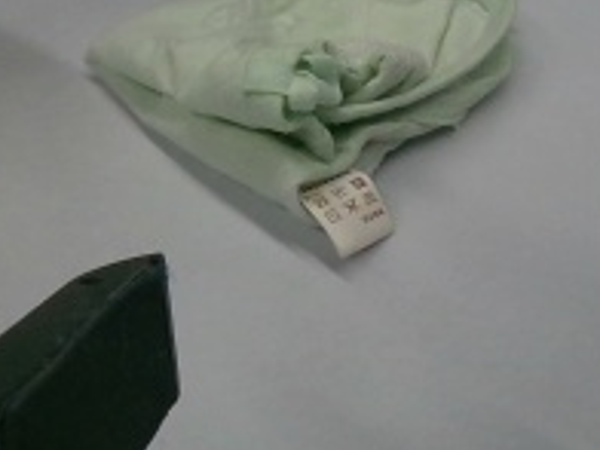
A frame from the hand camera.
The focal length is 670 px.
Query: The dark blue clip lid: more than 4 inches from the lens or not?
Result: can't see any dark blue clip lid
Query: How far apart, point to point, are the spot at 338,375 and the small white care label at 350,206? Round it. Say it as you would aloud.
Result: two inches
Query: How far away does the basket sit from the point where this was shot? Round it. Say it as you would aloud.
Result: not visible
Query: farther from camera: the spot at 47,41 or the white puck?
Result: not found
